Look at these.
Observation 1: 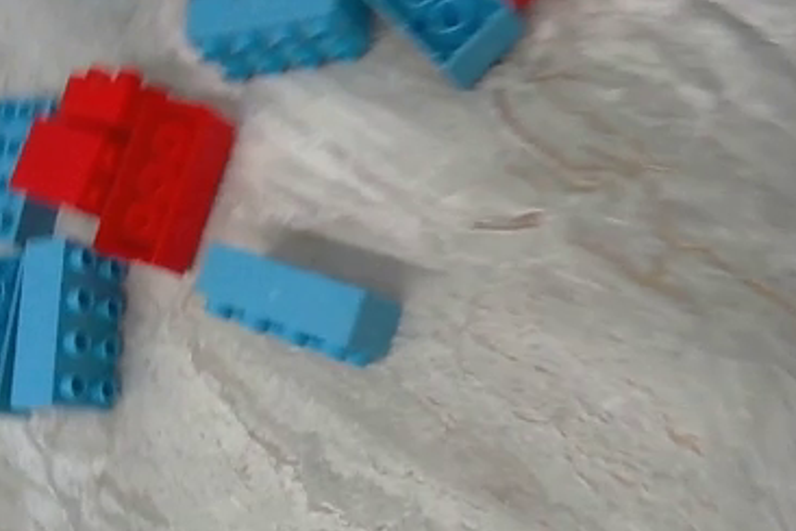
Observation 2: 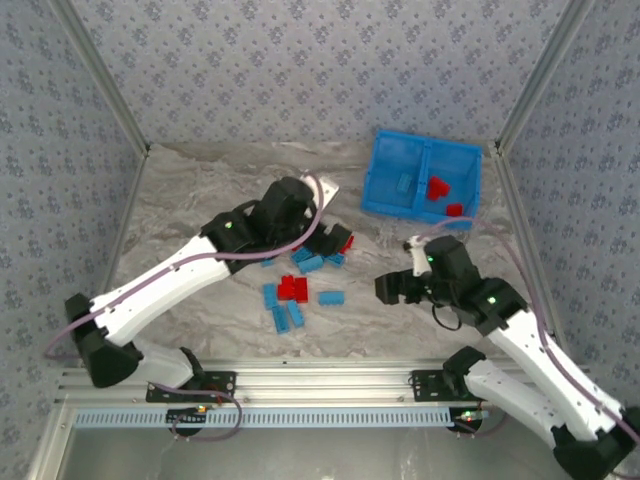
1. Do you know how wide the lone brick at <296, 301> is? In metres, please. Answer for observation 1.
Around 0.025 m, I'd say.
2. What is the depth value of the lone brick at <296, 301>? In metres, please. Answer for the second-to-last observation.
About 0.278 m from the camera.
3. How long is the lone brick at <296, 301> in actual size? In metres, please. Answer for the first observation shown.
About 0.071 m, I think.
